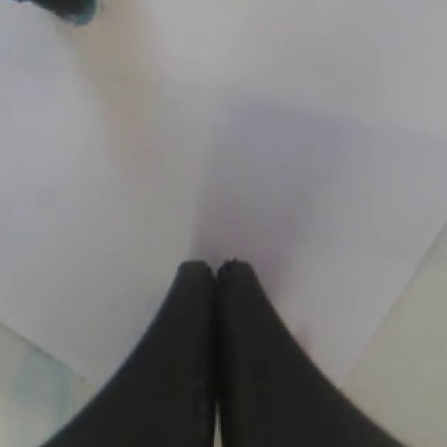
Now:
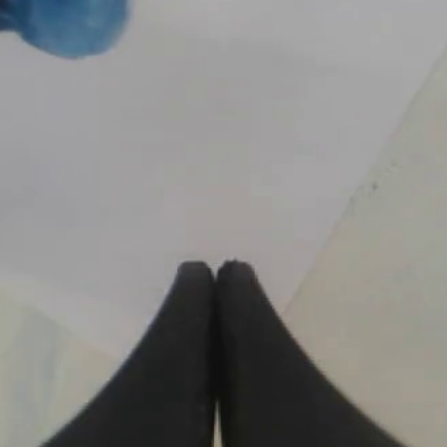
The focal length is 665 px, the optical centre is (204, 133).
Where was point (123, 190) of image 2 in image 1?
[163, 197]
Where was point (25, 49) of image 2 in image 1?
[44, 22]
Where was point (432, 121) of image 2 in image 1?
out of view
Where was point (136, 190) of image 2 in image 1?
[178, 197]
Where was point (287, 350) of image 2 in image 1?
on the gripper
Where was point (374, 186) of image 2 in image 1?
out of view
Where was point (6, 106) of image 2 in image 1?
[20, 91]
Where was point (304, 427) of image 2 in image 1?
on the gripper
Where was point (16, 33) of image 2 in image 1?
[34, 1]
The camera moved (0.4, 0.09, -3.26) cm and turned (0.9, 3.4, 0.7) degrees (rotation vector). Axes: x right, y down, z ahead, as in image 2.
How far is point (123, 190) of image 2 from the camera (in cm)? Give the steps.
Same point in image 1: (163, 197)
Lens distortion: small
With the camera's turn undone = (163, 197) rotated by (-0.9, -3.4, -0.7) degrees = (124, 209)
Shift in y = 209 - 190 = 19 px
Pixels from centre = 209 - 133 = 76 px
Depth = (focal length × move down - pixels from centre × move ahead) / shift = (665 × 0.09 - 76 × (-3.26)) / 19 = (59.85 - (-247.76)) / 19 = 307.61 / 19 = 16.2 cm
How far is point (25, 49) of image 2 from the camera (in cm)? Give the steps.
Same point in image 1: (44, 22)
Lens distortion: small
With the camera's turn undone = (44, 22) rotated by (-0.9, -3.4, -0.7) degrees = (1, 33)
Shift in x = 1 - 25 = -24 px
Pixels from centre = 1 - 204 = -203 px
Depth = (focal length × move right - pixels from centre × move ahead) / shift = (665 × 0.4 - (-203) × (-3.26)) / (-24) = (266 - 661.78) / (-24) = -395.78 / (-24) = 16.5 cm
